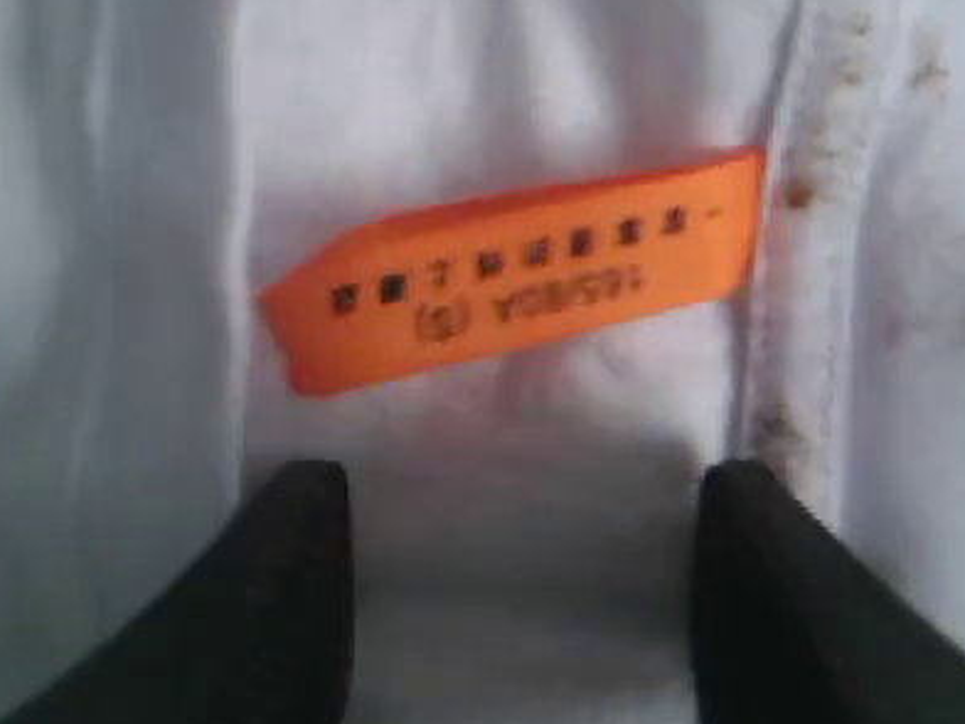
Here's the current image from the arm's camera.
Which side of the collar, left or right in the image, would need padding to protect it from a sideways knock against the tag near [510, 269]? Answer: left
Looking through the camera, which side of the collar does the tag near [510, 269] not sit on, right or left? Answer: right
